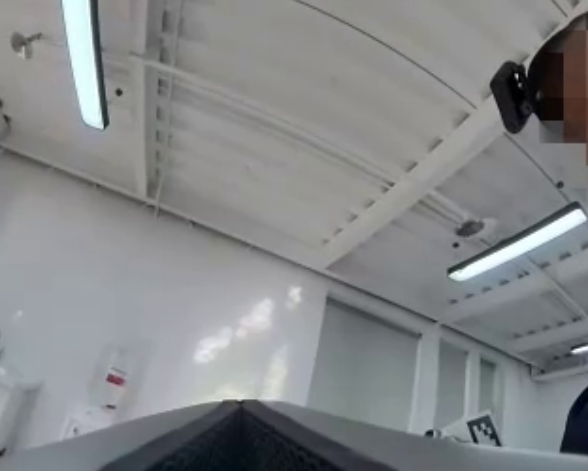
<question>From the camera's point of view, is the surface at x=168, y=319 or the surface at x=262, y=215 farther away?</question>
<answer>The surface at x=262, y=215</answer>
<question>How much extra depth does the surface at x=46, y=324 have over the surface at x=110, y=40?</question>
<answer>About 1.0 ft</answer>
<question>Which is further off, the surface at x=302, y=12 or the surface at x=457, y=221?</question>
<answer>The surface at x=457, y=221</answer>
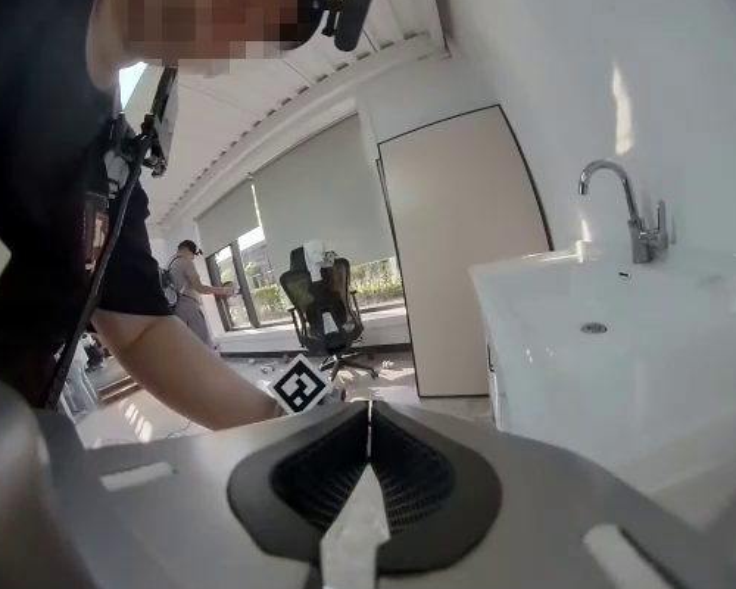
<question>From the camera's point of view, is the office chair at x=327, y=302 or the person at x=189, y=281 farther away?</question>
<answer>The person</answer>
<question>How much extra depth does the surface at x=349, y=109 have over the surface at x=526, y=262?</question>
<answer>About 3.9 ft</answer>
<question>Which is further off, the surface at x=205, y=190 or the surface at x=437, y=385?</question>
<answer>The surface at x=205, y=190</answer>
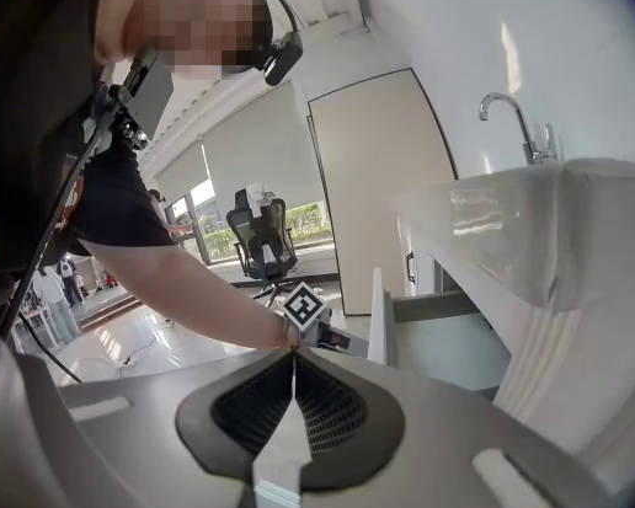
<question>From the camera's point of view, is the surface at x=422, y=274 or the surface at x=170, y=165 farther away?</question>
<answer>The surface at x=170, y=165</answer>
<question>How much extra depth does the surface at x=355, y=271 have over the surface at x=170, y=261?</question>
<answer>About 3.8 ft</answer>
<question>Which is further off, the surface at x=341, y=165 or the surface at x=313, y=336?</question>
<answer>The surface at x=341, y=165</answer>
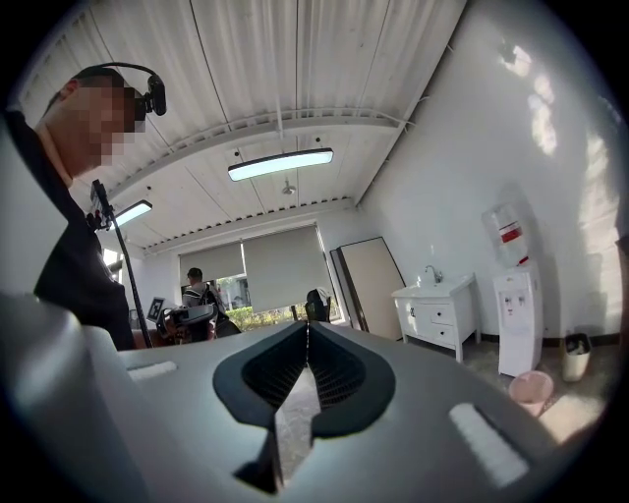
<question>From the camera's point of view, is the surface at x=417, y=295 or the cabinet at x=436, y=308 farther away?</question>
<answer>The surface at x=417, y=295</answer>
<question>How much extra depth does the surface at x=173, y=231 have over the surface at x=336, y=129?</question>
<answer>About 4.0 ft</answer>
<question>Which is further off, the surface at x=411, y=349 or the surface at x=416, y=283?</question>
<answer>The surface at x=416, y=283</answer>
